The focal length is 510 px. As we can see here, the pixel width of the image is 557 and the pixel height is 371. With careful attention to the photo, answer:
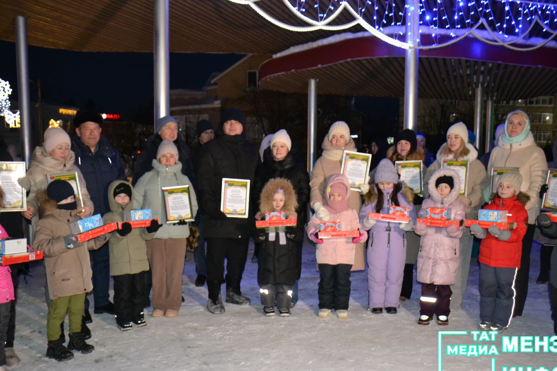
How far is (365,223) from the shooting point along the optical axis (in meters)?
4.96

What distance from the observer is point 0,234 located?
368 centimetres

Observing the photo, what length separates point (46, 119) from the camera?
6148cm

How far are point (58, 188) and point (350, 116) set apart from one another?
98.7 ft

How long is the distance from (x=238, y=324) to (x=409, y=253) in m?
2.01

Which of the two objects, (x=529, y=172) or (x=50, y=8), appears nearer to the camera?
(x=529, y=172)

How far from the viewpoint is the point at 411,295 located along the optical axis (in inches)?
232

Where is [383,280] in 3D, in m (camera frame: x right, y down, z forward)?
(1.06, 0.96, 5.14)

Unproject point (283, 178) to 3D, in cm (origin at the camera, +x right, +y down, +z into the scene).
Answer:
(5, -6, 510)

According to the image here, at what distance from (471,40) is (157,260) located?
6333 mm

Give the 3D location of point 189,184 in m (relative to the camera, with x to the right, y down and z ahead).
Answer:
(-0.86, -0.01, 4.99)

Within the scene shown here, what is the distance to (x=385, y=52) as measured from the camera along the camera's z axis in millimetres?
8421

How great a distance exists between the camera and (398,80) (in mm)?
11201

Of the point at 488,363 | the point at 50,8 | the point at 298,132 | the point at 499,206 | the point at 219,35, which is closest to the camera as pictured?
the point at 488,363

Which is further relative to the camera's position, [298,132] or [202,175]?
[298,132]

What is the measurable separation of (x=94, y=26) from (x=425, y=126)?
3482 cm

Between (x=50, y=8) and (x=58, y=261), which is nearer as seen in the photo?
(x=58, y=261)

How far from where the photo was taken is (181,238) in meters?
5.11

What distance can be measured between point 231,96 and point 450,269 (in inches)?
1165

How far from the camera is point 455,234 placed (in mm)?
4686

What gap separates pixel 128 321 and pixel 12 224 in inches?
52.3

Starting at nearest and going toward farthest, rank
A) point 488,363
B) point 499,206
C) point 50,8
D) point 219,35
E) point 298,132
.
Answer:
point 488,363
point 499,206
point 50,8
point 219,35
point 298,132

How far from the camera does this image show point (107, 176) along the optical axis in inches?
201
